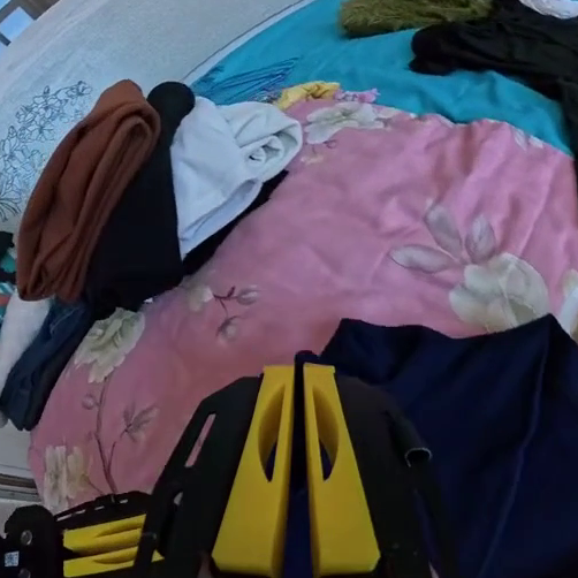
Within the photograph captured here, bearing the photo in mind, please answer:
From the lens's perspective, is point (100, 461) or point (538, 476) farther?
point (100, 461)

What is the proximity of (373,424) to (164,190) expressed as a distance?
28.5 centimetres

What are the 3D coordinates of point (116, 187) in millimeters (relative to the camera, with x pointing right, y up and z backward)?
(-159, 102, -280)

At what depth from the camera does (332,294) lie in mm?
263

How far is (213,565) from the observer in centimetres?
4.8

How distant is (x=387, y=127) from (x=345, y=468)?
377 mm

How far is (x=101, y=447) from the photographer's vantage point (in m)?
0.29

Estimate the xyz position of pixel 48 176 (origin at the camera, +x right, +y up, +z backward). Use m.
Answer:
(-0.224, 0.119, -0.256)

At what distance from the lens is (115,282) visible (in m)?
0.28

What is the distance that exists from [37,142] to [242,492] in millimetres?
876

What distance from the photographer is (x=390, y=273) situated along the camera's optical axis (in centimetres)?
24.8

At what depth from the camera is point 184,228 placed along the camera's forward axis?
0.30 metres

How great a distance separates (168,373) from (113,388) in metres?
0.09

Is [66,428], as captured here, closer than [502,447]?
No

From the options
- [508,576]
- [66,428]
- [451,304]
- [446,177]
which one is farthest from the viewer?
[66,428]

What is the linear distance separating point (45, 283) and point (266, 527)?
0.35m

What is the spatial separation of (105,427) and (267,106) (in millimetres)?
400

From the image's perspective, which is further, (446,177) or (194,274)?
(194,274)

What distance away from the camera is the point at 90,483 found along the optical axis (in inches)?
10.91

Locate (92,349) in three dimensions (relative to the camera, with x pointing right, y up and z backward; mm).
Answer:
(-271, -71, -393)

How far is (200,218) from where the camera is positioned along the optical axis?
0.992 feet

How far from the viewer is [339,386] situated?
0.10 meters

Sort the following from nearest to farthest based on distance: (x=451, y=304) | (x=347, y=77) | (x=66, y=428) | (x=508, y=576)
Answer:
(x=508, y=576) < (x=451, y=304) < (x=66, y=428) < (x=347, y=77)
